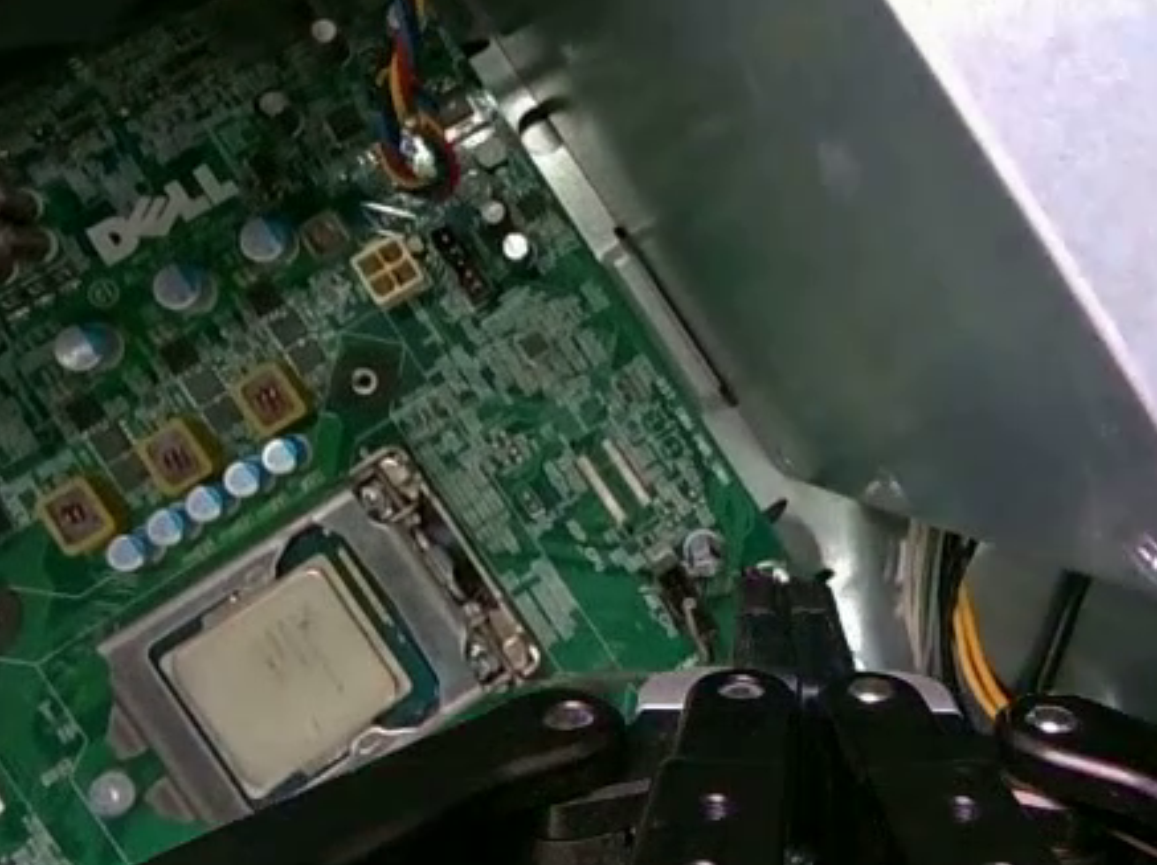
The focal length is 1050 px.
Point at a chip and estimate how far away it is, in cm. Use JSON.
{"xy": [80, 509], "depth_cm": 18.0}
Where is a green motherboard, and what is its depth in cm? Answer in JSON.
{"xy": [268, 429], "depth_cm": 18.6}
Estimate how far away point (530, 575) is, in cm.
20.1
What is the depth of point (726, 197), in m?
0.138
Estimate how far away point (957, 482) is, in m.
0.121
